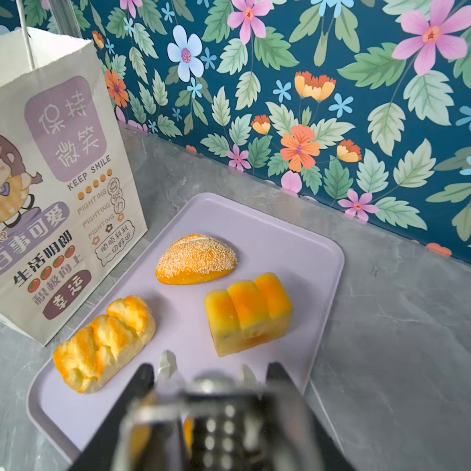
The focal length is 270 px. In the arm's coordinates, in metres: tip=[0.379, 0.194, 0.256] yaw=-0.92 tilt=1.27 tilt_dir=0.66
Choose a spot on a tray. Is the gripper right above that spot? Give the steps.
Tray: pixel (277, 247)
Spot straight below the gripper: (217, 467)
Offset right in the image ≈ 0.103 m
Offset up in the image ≈ 0.243 m
Image right, in the arm's axes = (cos(yaw), sin(yaw)) = (cos(-0.92), sin(-0.92)) = (0.606, -0.796)
Image up, in the arm's axes = (-sin(yaw), cos(yaw)) = (0.796, 0.606)
Move = offset right × image right + offset up × image up = 0.103 × (0.606, -0.796) + 0.243 × (0.796, 0.606) = (0.256, 0.065) m
Goal = tip + move = (0.379, 0.194) + (0.256, 0.065) = (0.635, 0.259) m
Distance to move = √(0.256² + 0.065²) = 0.264 m
Lined up (within 0.02 m)? 0.264 ≥ 0.02, so no
